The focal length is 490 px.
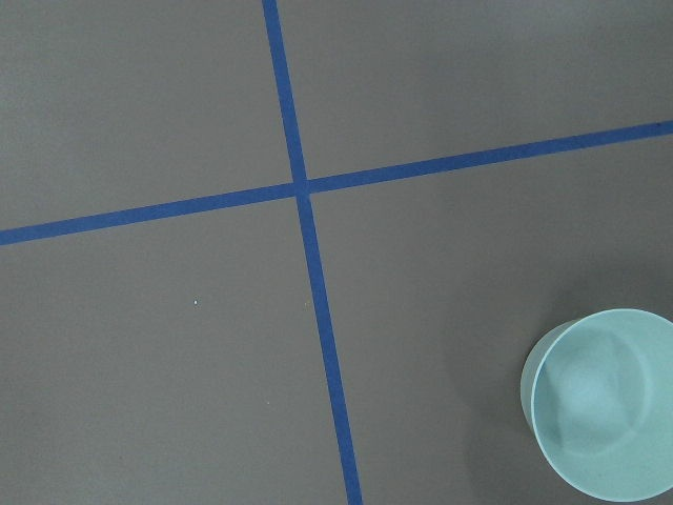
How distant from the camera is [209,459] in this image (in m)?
0.35

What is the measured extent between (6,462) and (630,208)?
1.588ft

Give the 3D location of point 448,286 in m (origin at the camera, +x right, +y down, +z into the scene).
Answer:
(0.081, 0.023, 0.354)

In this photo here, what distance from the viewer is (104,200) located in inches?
13.60

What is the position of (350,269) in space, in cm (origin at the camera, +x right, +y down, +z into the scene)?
(1.0, 1.1, 35.2)

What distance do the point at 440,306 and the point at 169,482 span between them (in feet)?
0.75

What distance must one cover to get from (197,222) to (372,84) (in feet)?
0.53

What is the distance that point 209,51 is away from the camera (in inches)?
13.75

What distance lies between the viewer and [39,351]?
0.34m

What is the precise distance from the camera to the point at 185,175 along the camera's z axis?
0.35m

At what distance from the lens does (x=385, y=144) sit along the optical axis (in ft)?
1.16

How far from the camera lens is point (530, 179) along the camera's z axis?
0.36 m

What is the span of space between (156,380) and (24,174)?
0.567ft

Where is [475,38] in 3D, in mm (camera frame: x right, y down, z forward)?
(102, -158, 357)

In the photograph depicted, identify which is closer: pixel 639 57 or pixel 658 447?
pixel 658 447

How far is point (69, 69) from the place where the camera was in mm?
345

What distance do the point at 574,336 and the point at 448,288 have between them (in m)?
0.10

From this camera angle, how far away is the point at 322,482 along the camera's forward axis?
34.9cm

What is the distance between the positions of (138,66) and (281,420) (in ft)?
0.89
